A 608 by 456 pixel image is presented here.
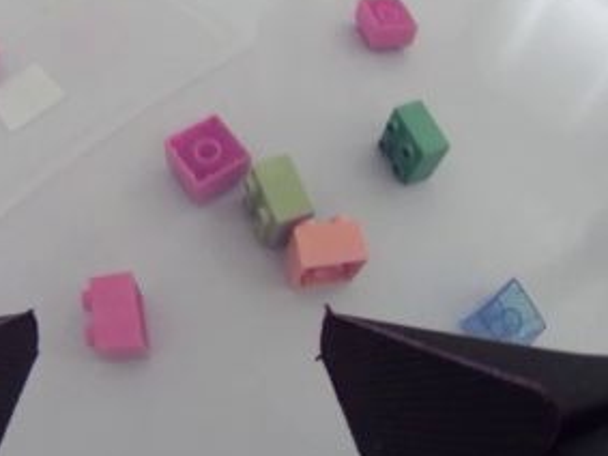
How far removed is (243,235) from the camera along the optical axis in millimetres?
240

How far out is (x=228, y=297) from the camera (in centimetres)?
22.6

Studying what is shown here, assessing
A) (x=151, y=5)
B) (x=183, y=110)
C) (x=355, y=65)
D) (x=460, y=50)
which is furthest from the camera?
(x=460, y=50)

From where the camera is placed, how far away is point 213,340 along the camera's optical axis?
8.52 inches

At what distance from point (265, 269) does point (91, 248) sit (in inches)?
3.41

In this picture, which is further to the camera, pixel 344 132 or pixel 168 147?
pixel 344 132

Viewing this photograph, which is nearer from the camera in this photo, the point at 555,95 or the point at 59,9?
the point at 59,9

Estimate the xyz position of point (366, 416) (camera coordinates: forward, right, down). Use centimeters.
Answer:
(9.1, 1.4, 3.6)

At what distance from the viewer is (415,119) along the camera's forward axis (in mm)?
250

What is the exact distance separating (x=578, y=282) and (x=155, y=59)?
276 millimetres

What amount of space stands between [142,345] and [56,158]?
4.53 inches

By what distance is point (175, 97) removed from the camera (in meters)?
0.268

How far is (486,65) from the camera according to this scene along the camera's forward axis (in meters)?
0.325

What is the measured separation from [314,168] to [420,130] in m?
0.061

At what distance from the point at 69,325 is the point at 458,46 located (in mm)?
311

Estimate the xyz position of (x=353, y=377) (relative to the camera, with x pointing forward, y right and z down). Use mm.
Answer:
(96, 11, 30)

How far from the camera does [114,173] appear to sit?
0.242 meters

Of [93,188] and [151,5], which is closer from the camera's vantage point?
[151,5]

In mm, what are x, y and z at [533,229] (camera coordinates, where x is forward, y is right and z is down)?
(274, 141, 3)

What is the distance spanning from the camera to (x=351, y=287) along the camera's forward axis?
0.784ft

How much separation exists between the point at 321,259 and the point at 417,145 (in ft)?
0.269

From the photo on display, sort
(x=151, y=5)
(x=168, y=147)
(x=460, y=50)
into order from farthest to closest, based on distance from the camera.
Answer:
(x=460, y=50) → (x=168, y=147) → (x=151, y=5)

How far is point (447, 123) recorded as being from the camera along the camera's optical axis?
0.294 m
